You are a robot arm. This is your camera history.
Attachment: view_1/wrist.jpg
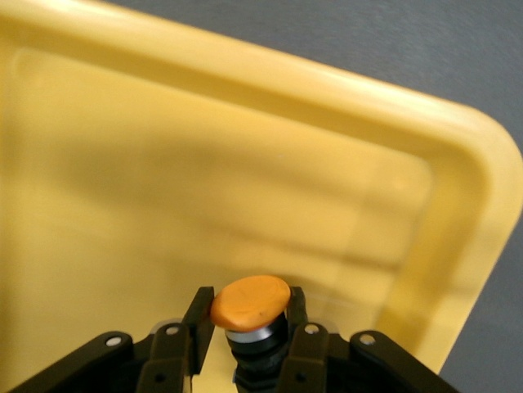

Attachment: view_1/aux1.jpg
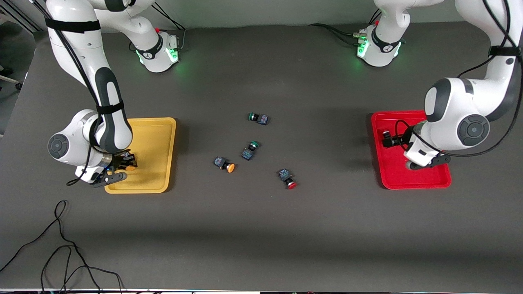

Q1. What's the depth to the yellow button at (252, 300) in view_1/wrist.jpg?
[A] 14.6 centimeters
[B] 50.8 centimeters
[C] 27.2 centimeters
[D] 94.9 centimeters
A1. A

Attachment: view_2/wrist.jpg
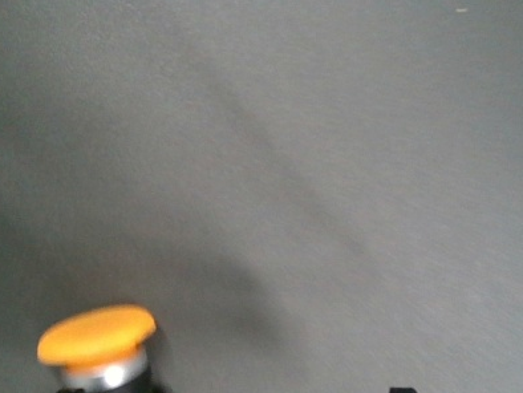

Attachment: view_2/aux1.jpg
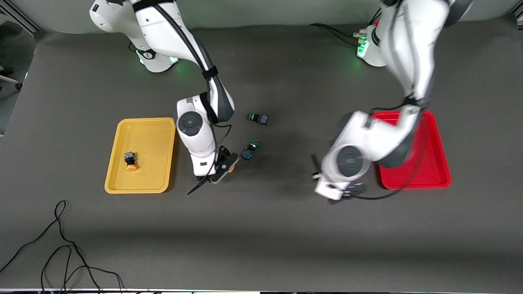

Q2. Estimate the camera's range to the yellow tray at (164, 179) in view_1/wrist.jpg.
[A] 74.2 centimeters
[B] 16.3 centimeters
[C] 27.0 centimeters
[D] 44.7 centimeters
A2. B

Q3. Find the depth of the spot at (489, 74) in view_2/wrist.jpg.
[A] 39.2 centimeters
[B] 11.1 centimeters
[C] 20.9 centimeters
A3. C

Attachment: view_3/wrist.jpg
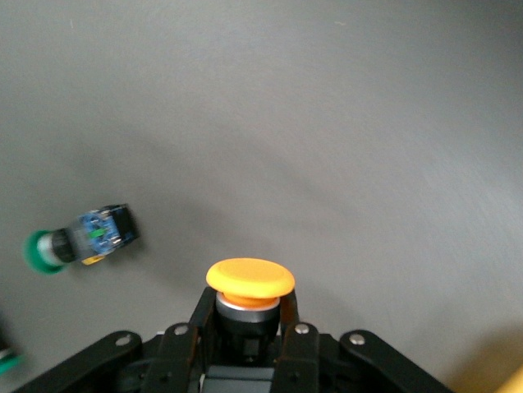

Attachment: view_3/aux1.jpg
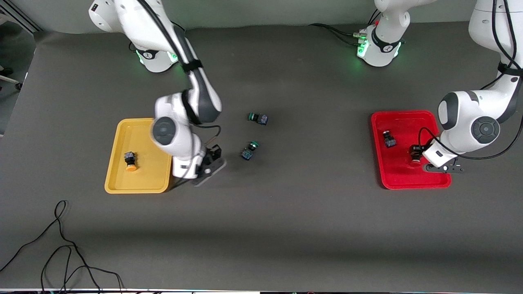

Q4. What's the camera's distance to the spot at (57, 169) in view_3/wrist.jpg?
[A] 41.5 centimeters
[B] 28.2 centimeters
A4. B

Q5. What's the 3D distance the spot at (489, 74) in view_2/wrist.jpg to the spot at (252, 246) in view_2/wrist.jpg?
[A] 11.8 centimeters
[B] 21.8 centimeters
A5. A

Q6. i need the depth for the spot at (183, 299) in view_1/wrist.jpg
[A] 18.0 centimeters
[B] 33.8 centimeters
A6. A

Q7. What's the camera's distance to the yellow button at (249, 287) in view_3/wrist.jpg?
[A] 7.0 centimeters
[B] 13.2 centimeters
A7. B

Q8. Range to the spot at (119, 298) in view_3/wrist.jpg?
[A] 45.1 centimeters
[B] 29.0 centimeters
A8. B

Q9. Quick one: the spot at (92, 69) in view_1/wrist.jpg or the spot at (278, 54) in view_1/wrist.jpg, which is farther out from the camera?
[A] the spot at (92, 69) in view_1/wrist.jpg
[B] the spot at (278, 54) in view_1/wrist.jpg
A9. A

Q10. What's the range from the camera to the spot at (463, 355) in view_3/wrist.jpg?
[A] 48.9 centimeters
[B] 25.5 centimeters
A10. B

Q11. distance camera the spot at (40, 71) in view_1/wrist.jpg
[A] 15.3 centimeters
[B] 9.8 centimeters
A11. A

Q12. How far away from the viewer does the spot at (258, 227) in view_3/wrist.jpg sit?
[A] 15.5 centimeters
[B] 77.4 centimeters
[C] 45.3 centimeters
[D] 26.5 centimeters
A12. D

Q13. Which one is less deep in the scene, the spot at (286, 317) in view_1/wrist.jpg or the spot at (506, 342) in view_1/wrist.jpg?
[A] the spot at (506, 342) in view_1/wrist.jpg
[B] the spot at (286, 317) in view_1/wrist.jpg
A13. B

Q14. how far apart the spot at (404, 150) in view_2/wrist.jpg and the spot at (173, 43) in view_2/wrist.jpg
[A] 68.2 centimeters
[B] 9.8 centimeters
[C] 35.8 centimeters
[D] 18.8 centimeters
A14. B

